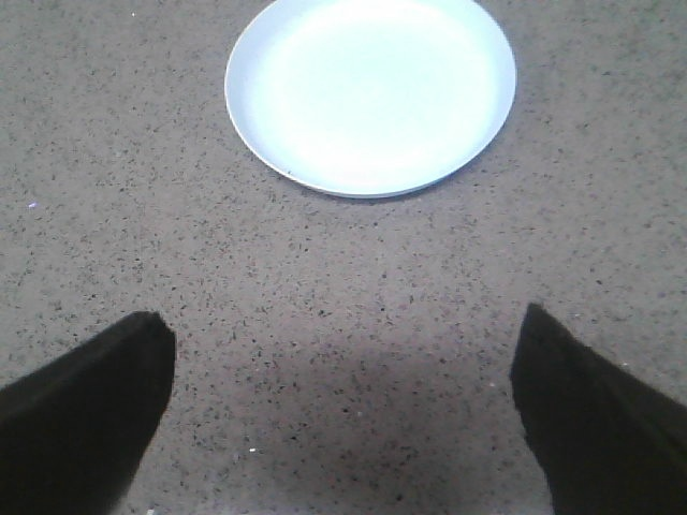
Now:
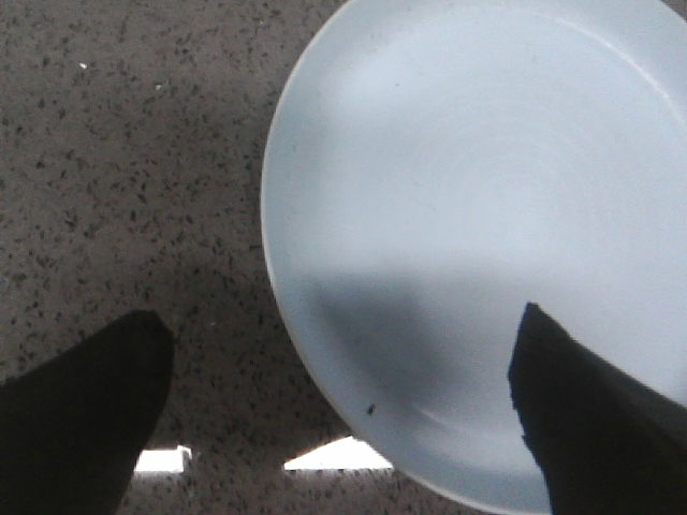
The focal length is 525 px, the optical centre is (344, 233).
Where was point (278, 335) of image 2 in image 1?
[243, 155]
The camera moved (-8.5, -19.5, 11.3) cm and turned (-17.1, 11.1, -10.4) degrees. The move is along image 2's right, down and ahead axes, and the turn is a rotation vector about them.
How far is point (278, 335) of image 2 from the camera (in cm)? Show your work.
In image 1: (243, 155)
Lens distortion: small
Corrected for the turn = (243, 155) rotated by (17.1, -11.1, 10.4) degrees = (149, -59)
Parallax in y = -59 - 335 = -394 px
Pixels from centre = -59 - 233 = -292 px
Depth = (focal length × move down - pixels from centre × move ahead) / parallax = (525 × (-19.5) - (-292) × 11.3) / (-394) = (-10237.5 - (-3299.6)) / (-394) = -6937.9 / (-394) = 17.6 cm
